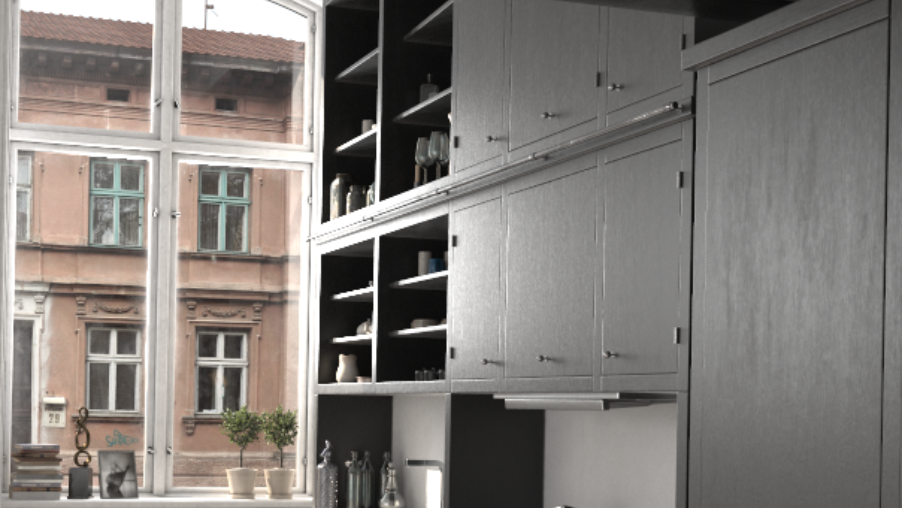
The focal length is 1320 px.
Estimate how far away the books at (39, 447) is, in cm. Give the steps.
Opposite edges: (13, 448), (60, 448)
Actual size ≈ 24.7 cm
Apparent size = 60 - 13 = 47 px
Depth = focal length · actual size / apparent size = 1320 · 24.7 / 47 = 693.7 cm
